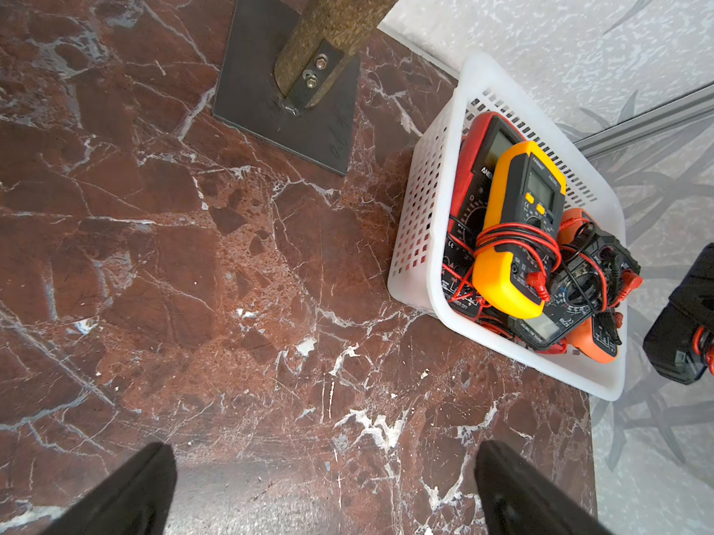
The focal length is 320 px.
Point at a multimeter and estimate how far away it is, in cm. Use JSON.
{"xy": [528, 192], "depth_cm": 27.3}
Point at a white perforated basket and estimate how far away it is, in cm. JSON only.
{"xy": [487, 90], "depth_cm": 33.9}
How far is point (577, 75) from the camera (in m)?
0.503
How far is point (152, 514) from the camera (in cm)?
8.5
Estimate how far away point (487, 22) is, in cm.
42.5
